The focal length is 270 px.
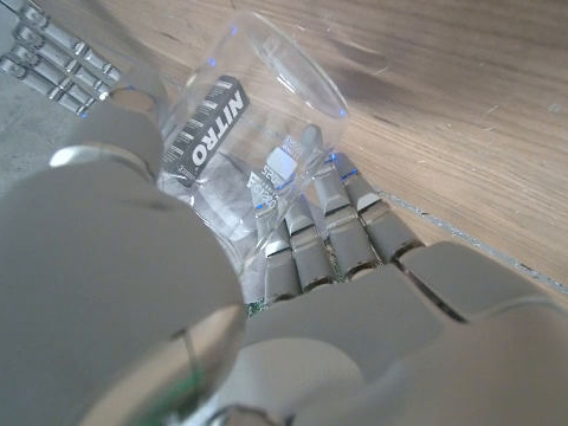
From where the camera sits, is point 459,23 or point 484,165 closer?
point 459,23

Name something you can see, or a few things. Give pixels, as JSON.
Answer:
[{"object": "beaker", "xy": [250, 109]}]

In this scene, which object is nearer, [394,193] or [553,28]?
[553,28]

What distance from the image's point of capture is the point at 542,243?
200mm

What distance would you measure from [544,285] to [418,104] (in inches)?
9.71

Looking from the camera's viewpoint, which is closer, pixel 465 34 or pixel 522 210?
pixel 465 34

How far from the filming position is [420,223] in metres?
0.326

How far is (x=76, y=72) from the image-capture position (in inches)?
15.42

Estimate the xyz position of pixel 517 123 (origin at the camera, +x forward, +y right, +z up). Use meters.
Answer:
(0.134, 0.130, 0.046)

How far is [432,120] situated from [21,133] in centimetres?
99.3

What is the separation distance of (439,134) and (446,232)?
0.163m

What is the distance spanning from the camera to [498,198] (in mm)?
190

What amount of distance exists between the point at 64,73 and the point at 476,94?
0.475 metres

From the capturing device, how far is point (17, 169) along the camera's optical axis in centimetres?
81.2

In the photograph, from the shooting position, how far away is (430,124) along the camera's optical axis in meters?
0.178

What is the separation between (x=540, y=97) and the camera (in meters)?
0.116

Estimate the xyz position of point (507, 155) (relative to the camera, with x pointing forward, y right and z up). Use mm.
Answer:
(155, 143, 34)

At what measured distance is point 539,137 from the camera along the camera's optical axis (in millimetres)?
132
